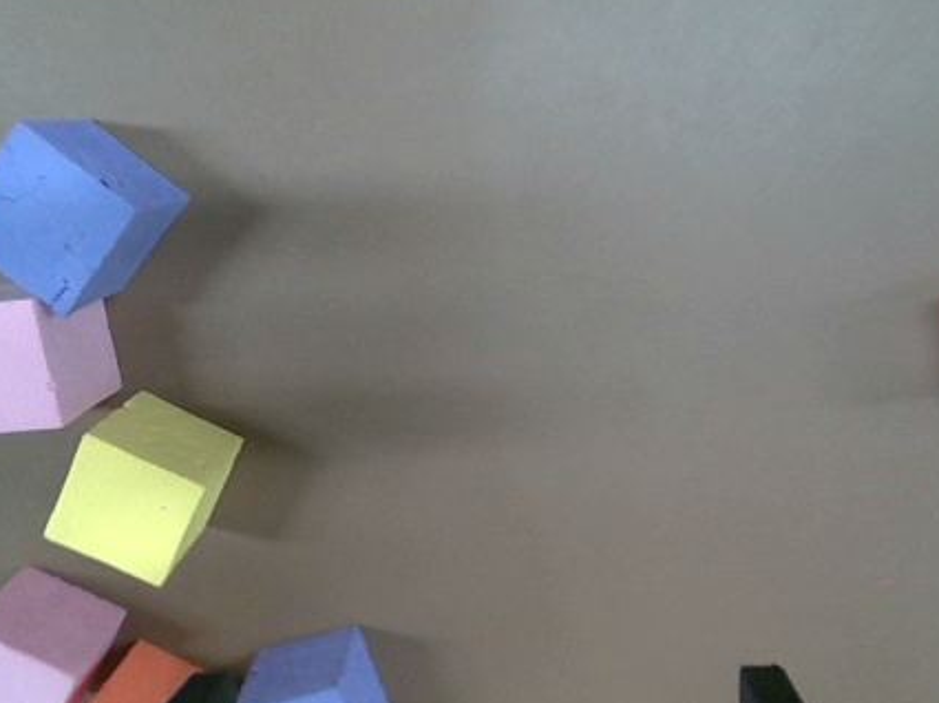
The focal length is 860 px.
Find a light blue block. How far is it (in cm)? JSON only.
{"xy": [67, 211], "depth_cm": 36.1}
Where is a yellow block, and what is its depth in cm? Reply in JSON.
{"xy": [151, 469], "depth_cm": 39.0}
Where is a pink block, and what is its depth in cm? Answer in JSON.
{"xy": [3, 365], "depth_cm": 37.7}
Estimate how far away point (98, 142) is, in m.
0.390
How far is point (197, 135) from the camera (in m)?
0.409
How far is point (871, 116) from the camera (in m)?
0.412
